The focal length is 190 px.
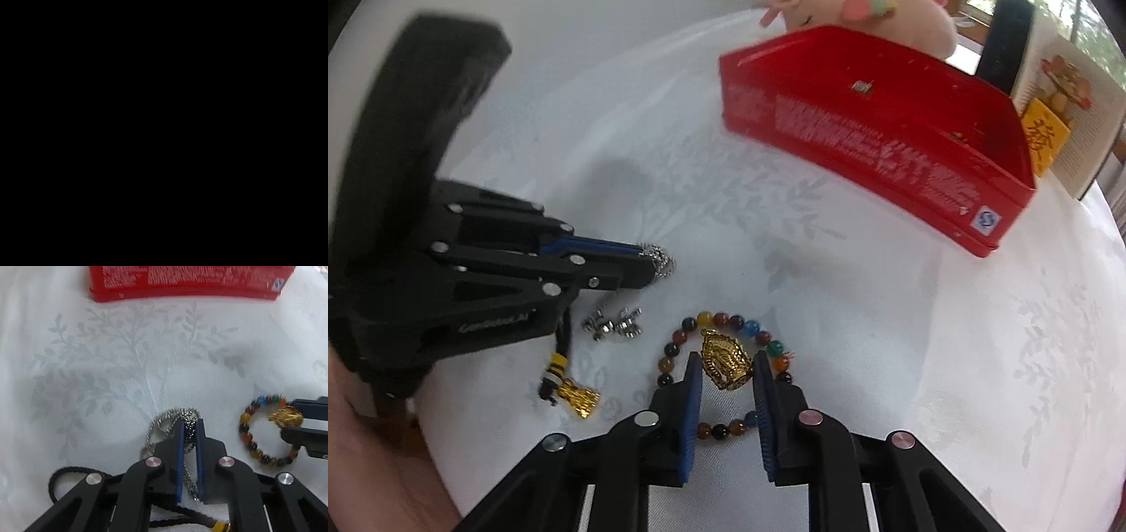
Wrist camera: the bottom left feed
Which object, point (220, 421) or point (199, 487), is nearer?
point (199, 487)

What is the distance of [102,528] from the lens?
0.201ft

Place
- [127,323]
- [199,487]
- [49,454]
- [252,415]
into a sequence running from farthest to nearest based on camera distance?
[127,323]
[252,415]
[49,454]
[199,487]

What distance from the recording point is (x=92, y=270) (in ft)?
0.46

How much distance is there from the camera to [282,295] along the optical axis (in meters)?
0.22

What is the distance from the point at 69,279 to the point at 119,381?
6.77 inches

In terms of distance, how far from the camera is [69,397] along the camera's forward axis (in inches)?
5.39

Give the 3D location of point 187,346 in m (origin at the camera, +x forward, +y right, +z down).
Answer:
(0.162, 0.020, -0.046)

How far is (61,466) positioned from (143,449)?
0.06 metres

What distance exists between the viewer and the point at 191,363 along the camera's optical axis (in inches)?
6.15

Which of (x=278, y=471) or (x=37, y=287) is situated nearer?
(x=278, y=471)

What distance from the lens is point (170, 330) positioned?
16.8cm

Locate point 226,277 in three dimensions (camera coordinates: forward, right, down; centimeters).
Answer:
(16.9, 6.4, -13.1)

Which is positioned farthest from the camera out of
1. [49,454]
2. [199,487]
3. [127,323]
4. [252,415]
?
[127,323]

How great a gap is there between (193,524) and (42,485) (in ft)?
0.36

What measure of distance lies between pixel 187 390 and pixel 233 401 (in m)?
0.04

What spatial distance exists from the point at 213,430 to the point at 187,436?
0.081 ft

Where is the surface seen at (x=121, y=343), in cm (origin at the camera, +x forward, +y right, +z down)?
(15.8, -3.8, -4.7)

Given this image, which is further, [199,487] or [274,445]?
[274,445]

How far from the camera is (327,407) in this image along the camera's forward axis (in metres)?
0.10

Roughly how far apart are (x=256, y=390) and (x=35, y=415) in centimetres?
18.6

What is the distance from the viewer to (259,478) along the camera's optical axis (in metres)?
0.07

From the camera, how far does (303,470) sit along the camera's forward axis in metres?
0.12
